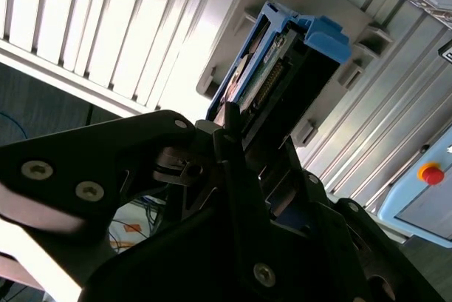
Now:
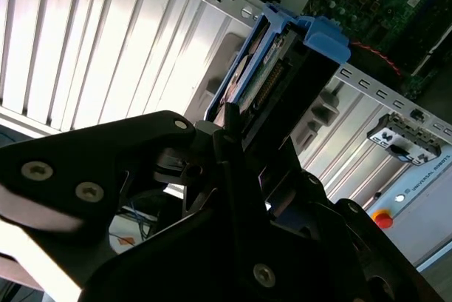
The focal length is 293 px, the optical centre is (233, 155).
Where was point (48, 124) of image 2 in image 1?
[60, 65]
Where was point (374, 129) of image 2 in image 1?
[448, 43]
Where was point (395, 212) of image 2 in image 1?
[446, 166]
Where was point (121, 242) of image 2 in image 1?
[127, 229]
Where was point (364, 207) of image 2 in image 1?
[407, 164]
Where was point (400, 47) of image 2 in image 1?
out of view
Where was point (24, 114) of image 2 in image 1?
[34, 52]
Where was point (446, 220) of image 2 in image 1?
out of view
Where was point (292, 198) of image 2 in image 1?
on the gripper
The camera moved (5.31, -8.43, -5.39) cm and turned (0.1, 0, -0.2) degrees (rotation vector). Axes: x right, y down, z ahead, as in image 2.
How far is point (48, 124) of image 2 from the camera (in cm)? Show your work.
In image 1: (60, 65)
Lens distortion: small
Without the rotation = (60, 65) rotated by (-0.1, 0, 0.2) degrees = (60, 65)
Parallax in y = 65 - 124 = -59 px
Pixels from centre = 65 - 155 = -90 px
Depth = (focal length · move down - pixels from centre · move ahead) / parallax = (293 · (-8.43) - (-90) · (-5.39)) / (-59) = (-2469.99 - 485.1) / (-59) = -2955.09 / (-59) = 50.1 cm
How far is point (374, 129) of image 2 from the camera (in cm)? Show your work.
In image 1: (448, 43)
Lens distortion: small
Without the rotation = (448, 43) rotated by (-0.1, 0, 0.2) degrees = (448, 44)
Parallax in y = 44 - 129 = -85 px
Pixels from centre = 44 - 155 = -111 px
Depth = (focal length · move down - pixels from centre · move ahead) / parallax = (293 · (-8.43) - (-111) · (-5.39)) / (-85) = (-2469.99 - 598.29) / (-85) = -3068.28 / (-85) = 36.1 cm
